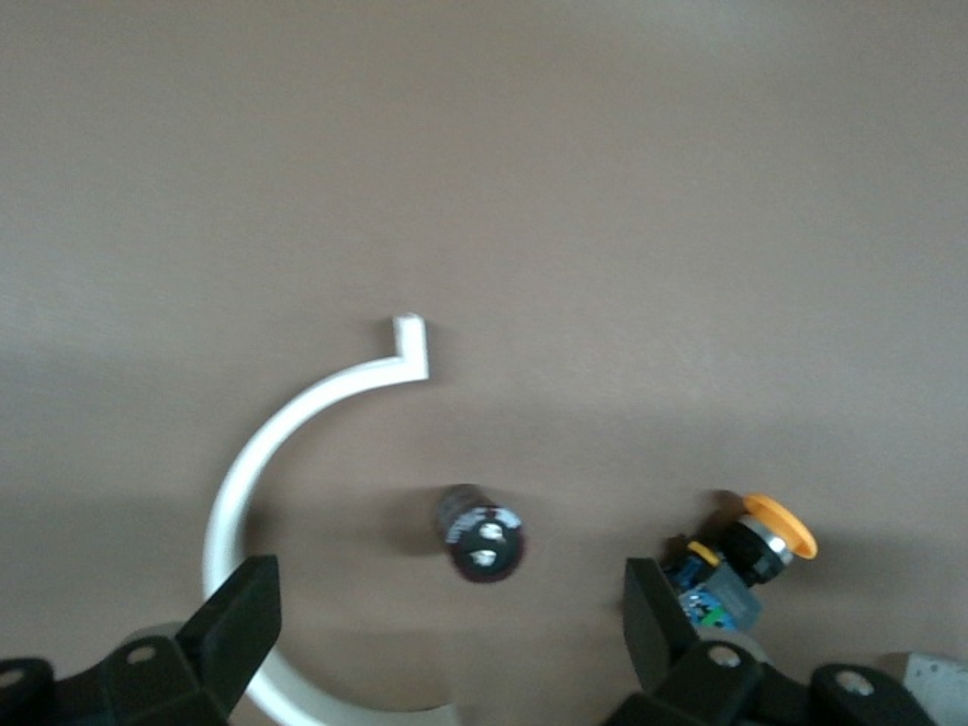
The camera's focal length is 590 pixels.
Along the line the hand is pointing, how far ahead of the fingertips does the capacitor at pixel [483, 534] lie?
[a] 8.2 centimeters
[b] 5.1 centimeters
b
